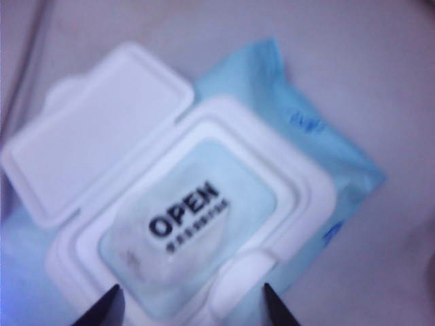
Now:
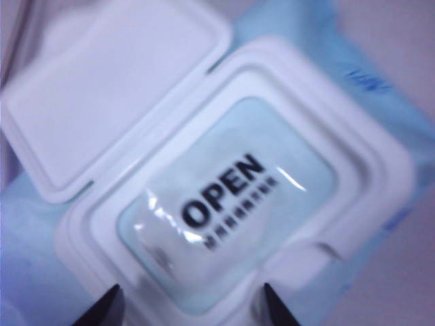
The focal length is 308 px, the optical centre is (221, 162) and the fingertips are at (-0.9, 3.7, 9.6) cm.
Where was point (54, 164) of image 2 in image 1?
[47, 196]
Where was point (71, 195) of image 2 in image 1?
[61, 221]
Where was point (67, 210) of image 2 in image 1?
[57, 234]
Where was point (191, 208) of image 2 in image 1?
[157, 222]
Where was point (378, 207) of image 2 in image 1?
[306, 221]
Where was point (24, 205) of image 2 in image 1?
[22, 232]
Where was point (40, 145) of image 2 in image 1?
[36, 181]
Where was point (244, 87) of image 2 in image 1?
[204, 133]
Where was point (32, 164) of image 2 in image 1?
[29, 196]
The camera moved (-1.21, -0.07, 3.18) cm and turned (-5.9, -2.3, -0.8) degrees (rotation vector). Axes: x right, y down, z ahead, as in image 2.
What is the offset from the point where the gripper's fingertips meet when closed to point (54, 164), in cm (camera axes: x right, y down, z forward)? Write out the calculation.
Same point in image 1: (47, 196)
Lens distortion: small
Corrected for the turn = (47, 196) rotated by (5.9, 2.3, 0.8) degrees = (64, 161)
Parallax in x = 64 − 54 = 10 px
Pixels from centre = 64 − 221 = -157 px
Depth = (focal length × move right − pixels from centre × move ahead) / parallax = (308 × (-1.21) − (-157) × 3.18) / 10 = (-372.68 − (-499.26)) / 10 = 126.58 / 10 = 12.7 cm
Right of the camera = (x − centre x) × depth / focal length = (54 − 221) × 12.7 / 308 = -6.9 cm
Down from the camera = (y − centre y) × depth / focal length = (164 − 162) × 12.7 / 308 = 0.1 cm
From the fingertips = (right, down, depth) − fingertips = (-6.9, 0.1, 12.7) − (-0.9, 3.7, 9.6) = (-6.0, -3.6, 3.1) cm
Would the fingertips close on that exact spot? no
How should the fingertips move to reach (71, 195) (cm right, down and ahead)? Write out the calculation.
Same point in image 1: (61, 221)
Lens distortion: small
Corrected for the turn = (61, 221) rotated by (5.9, 2.3, 0.8) degrees = (78, 186)
Parallax in y = 186 − 195 = -9 px, too small to triangulate
Estimated depth ≈ 12.0 cm
Right of the camera = (x − centre x) × depth / focal length = (71 − 221) × 12.0 / 308 = -5.8 cm
Down from the camera = (y − centre y) × depth / focal length = (195 − 162) × 12.0 / 308 = 1.3 cm
From the fingertips = (right, down, depth) − fingertips = (-5.8, 1.3, 12.0) − (-0.9, 3.7, 9.6) = (-4.9, -2.4, 2.4) cm
Would the fingertips close on that exact spot? no
